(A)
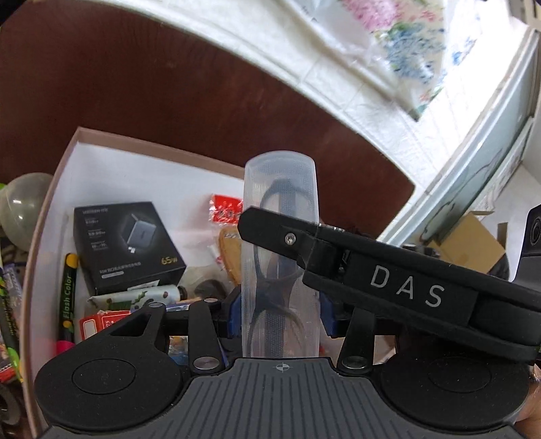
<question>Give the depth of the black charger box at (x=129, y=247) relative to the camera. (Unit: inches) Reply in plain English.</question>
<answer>Maybe 8.6 inches.</answer>
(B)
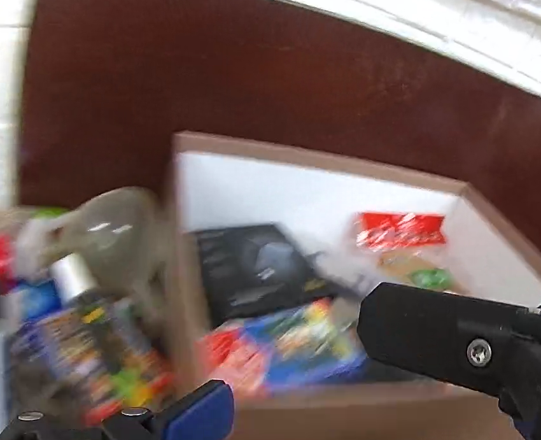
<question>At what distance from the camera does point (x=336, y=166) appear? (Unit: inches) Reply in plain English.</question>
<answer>Roughly 17.3 inches.</answer>
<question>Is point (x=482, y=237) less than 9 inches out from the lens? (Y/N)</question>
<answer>N.</answer>
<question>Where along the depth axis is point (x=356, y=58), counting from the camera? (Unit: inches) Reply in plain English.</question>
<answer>15.6 inches or so.</answer>
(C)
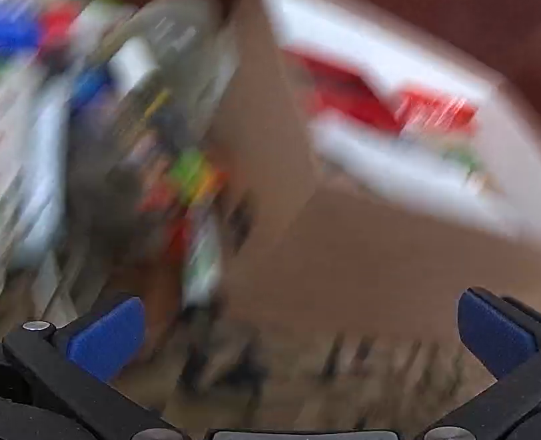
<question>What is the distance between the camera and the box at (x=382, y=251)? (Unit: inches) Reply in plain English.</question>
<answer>That's 9.3 inches.</answer>
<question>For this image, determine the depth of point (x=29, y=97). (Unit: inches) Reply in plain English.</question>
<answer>9.3 inches from the camera.</answer>
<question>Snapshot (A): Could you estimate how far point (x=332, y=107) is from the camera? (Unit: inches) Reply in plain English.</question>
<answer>It's roughly 13.9 inches from the lens.</answer>
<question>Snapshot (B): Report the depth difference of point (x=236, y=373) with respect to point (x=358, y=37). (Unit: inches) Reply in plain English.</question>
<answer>That's about -4.5 inches.</answer>
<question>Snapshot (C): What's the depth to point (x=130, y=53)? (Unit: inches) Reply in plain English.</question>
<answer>It's 12.6 inches away.</answer>
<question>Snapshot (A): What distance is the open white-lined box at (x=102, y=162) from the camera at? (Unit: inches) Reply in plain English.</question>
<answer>It's about 8.3 inches away.</answer>
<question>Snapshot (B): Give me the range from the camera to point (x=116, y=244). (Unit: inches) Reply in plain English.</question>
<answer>Roughly 14.4 inches from the viewpoint.</answer>
